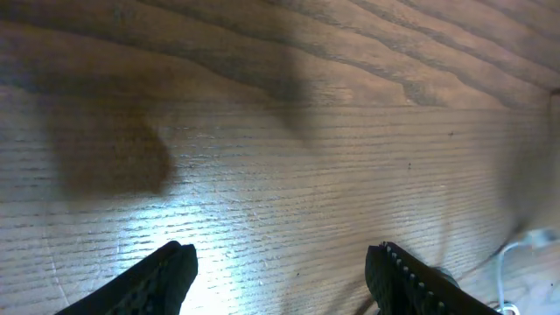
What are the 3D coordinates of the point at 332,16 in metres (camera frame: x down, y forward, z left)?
(-0.063, 0.126, -0.022)

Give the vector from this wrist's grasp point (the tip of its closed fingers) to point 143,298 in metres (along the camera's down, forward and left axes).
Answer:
(0.000, -0.027, 0.033)

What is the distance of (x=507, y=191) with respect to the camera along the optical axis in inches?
9.01

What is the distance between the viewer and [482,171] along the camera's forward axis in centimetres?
20.6

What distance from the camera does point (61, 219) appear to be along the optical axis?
0.332 feet

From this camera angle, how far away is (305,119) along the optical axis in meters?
0.13

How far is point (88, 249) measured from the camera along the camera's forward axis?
0.11 m

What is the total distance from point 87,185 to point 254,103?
0.07 metres

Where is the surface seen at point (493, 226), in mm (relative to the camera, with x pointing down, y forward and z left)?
(56, 232, -174)

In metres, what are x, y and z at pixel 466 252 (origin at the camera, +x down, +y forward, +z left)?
(0.076, 0.225, -0.148)

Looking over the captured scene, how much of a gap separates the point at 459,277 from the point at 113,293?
0.846 ft

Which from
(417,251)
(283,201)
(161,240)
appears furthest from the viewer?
(417,251)

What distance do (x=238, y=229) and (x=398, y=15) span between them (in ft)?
0.43

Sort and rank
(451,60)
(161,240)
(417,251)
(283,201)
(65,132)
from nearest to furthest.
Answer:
1. (65,132)
2. (161,240)
3. (283,201)
4. (451,60)
5. (417,251)

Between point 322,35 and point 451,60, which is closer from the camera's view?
point 322,35

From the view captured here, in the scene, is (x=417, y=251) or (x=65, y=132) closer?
(x=65, y=132)

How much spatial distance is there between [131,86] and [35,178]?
1.74 inches

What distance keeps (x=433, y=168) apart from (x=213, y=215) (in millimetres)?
140

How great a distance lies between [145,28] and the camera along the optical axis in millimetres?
98

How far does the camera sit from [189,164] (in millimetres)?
116

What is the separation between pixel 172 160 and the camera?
0.11 metres

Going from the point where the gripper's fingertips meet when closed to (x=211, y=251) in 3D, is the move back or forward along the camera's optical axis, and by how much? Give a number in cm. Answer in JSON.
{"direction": "forward", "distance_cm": 3.4}

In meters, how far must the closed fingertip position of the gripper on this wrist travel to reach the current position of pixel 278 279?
0.06

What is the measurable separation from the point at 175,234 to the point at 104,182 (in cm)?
3.5

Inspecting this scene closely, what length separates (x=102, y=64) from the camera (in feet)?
0.31

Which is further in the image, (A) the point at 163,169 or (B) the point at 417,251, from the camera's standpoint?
(B) the point at 417,251

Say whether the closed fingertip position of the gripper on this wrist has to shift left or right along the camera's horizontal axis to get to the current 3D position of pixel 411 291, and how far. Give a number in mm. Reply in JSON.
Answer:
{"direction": "right", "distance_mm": 34}
